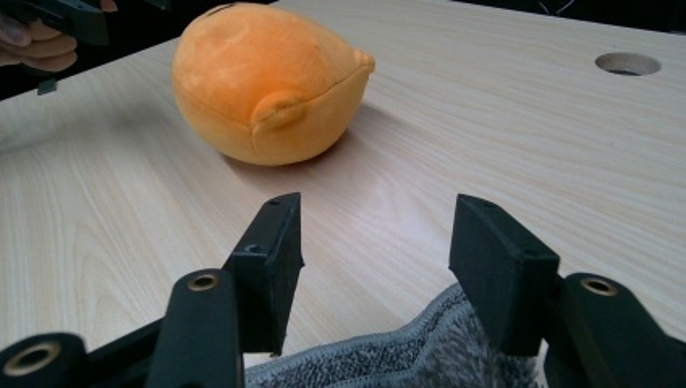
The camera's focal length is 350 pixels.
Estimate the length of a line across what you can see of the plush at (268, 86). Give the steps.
Physical size ~ 12.5 cm
Endpoints: (178, 42), (347, 126)
Size in pixels = sqrt((347 - 178)**2 + (126 - 42)**2) = 189 px
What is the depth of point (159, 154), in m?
0.32
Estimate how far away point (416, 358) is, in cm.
13.3
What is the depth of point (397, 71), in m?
0.37
